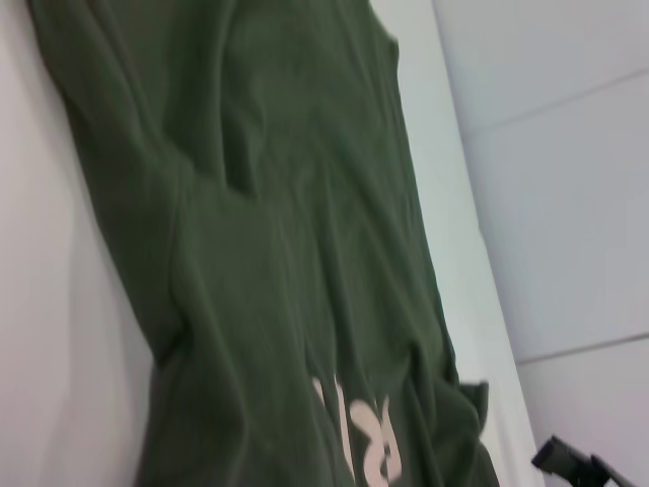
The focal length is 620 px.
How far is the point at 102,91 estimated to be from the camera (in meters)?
0.202

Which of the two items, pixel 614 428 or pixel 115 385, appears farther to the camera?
pixel 614 428

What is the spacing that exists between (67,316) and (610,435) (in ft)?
2.736

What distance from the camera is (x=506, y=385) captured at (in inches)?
30.55

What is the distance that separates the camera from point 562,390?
878mm

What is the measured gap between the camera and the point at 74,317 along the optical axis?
18.6 centimetres

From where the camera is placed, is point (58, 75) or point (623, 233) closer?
point (58, 75)

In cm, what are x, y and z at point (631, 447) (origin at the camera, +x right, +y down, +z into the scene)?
(41.2, 26.4, 82.1)

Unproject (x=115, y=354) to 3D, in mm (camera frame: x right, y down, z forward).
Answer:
(-64, 34, 196)

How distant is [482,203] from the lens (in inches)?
39.47

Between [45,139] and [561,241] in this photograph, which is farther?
[561,241]

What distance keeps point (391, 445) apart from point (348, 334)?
0.253 ft

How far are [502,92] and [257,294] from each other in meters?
0.901

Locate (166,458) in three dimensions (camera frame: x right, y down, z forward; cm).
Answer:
(-4.4, 6.1, 18.2)

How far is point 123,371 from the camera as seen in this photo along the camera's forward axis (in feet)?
0.647

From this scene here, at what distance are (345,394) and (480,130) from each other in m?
0.802

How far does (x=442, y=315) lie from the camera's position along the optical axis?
0.556 m

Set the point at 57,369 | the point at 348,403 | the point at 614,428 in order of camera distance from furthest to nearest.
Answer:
the point at 614,428
the point at 348,403
the point at 57,369

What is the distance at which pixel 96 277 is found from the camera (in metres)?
0.199

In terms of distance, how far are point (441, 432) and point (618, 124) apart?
69.7cm

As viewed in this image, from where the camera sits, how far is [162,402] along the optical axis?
0.193 meters

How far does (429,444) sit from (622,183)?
0.669m

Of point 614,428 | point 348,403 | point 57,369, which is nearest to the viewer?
point 57,369
